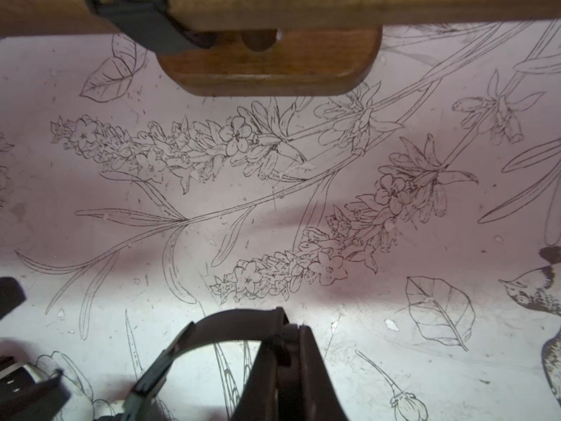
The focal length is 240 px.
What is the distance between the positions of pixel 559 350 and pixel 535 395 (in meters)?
0.027

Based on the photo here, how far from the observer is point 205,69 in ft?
0.436

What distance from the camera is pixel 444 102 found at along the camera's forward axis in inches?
5.24

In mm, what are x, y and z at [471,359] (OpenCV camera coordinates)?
(112, 81, 136)

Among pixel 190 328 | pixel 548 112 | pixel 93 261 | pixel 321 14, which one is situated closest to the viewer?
pixel 321 14

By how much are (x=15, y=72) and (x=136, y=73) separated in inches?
3.72

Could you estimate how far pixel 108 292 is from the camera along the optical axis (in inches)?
6.63

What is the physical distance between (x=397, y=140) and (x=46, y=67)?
0.793ft

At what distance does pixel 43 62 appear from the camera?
169mm

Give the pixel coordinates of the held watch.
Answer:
(225, 322)

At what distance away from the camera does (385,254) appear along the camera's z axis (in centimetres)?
14.1

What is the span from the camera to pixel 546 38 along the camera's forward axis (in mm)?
124

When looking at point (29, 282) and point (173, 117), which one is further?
point (29, 282)

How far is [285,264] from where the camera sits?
150mm

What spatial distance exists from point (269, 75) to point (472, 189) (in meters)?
0.130

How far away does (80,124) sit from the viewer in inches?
6.56

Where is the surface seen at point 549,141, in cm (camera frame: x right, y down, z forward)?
(14.9, -3.5, 12.6)

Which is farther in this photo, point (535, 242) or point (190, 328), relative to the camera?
point (535, 242)
